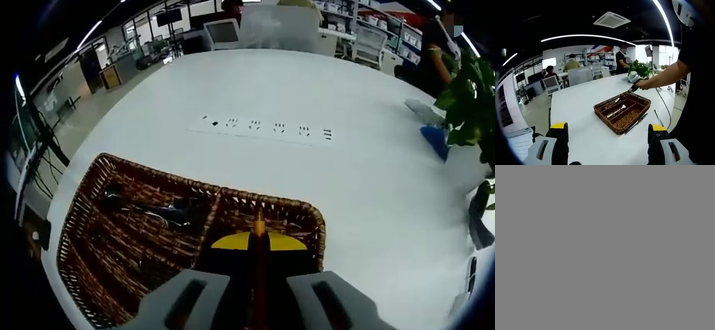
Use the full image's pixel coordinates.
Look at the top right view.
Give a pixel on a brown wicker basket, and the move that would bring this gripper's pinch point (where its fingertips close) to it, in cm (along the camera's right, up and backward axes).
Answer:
(632, 120), offset (11.8, -10.6, -20.7)

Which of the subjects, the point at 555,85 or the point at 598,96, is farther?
the point at 555,85

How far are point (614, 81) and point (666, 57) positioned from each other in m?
5.17

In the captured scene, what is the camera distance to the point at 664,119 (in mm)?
343

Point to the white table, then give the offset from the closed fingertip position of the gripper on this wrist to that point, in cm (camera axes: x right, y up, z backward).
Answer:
[577, 102], offset (-27.9, -6.6, -46.9)

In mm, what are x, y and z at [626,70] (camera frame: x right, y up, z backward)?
(405, 466, -1697)

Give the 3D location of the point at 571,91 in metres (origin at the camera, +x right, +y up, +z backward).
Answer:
(-0.488, -0.019, -0.843)

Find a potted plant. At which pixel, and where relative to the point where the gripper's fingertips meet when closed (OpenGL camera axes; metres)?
(642, 69), offset (0.397, 0.304, -0.672)

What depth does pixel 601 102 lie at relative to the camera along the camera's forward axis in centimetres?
50.4

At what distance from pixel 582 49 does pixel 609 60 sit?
2386 mm

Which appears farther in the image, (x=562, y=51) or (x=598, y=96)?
(x=562, y=51)

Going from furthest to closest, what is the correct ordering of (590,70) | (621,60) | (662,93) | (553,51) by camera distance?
1. (553,51)
2. (621,60)
3. (590,70)
4. (662,93)

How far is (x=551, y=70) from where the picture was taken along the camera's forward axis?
1622mm

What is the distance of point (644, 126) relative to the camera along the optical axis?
0.33 metres

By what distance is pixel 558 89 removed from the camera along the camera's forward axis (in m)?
1.69

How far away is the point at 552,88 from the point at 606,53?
507.4 cm

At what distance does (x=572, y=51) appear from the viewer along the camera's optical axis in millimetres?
4301

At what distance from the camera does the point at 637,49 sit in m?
5.10

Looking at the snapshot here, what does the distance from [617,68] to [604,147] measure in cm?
167.9

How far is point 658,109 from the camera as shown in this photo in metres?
0.45
